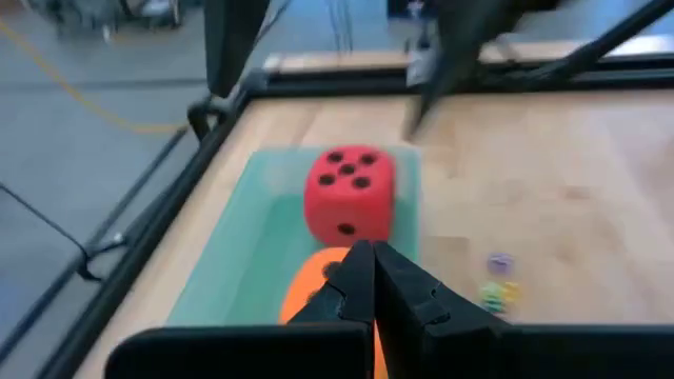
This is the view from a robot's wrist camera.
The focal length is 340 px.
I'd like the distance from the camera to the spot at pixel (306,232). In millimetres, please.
376 mm
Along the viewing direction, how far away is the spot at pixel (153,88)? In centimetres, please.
251.8 cm
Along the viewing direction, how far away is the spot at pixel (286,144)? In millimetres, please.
493 mm
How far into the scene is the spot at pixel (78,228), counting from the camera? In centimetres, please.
158.3 cm
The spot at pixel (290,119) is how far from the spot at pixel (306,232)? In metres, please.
0.229 m
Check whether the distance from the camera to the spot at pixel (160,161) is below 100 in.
yep
